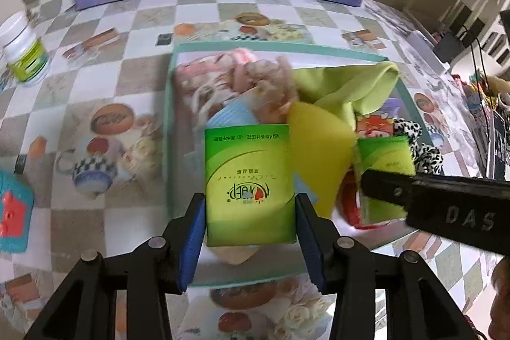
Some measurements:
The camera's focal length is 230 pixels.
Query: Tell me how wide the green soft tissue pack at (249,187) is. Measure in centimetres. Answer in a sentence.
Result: The physical width of the green soft tissue pack at (249,187) comes out to 4.5cm.
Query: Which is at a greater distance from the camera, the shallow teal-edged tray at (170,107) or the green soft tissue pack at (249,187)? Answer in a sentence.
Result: Of the shallow teal-edged tray at (170,107) and the green soft tissue pack at (249,187), the one farther from the camera is the shallow teal-edged tray.
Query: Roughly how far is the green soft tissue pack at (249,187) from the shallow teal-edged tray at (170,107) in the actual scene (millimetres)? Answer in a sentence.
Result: The distance from the green soft tissue pack at (249,187) to the shallow teal-edged tray at (170,107) is 123mm.
